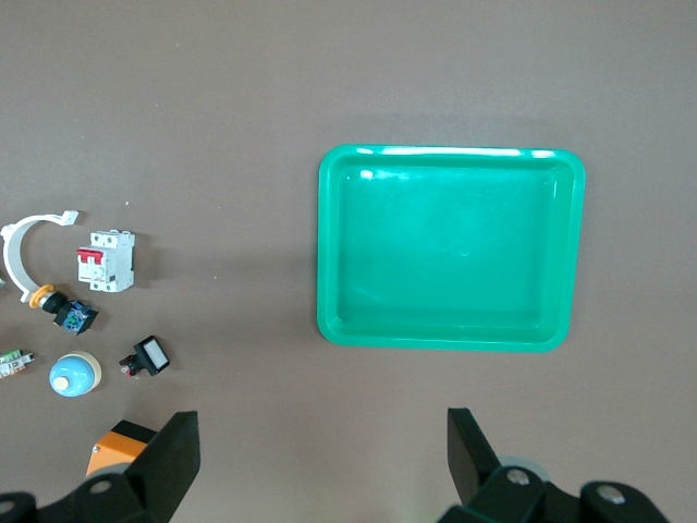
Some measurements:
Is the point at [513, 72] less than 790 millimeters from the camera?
Yes

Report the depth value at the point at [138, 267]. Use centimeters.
59.3 centimeters

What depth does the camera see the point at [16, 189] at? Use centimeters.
58.2 centimeters

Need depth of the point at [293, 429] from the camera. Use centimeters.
62.2 centimeters

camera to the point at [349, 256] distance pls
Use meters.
0.576 meters

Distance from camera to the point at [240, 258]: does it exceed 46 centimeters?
Yes

